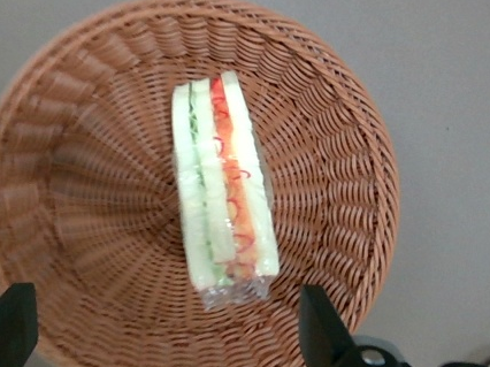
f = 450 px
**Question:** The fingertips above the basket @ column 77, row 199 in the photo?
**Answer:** No.

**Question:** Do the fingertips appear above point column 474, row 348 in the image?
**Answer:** Yes.

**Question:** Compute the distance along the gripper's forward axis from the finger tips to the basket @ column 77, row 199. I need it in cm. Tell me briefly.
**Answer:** 18.3 centimeters in the pointing direction.

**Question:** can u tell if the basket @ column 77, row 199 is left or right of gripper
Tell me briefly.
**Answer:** Left, I think.

